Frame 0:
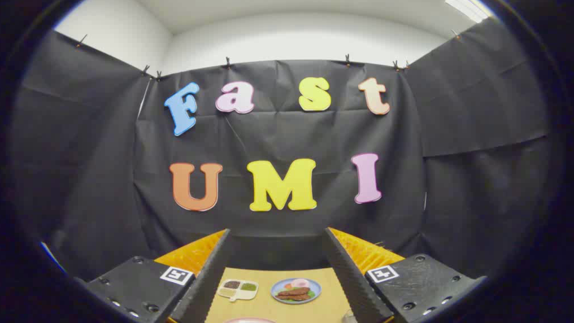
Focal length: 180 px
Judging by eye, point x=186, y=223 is 843 millimeters from the camera.
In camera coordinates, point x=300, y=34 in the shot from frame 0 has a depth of 1326 millimeters.
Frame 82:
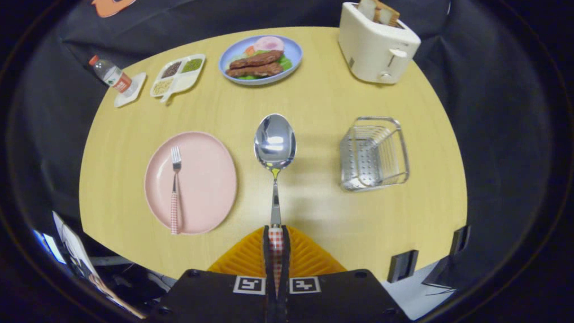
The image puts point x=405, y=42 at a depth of 203 millimeters.
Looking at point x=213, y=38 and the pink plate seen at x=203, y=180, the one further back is point x=213, y=38.
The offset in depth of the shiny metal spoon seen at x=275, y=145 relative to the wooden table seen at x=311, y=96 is -181 millimeters.
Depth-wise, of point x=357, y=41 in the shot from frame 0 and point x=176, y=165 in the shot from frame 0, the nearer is point x=176, y=165 in the shot from frame 0.
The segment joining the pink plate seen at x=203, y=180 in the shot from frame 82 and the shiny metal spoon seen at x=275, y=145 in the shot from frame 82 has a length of 203 millimeters.
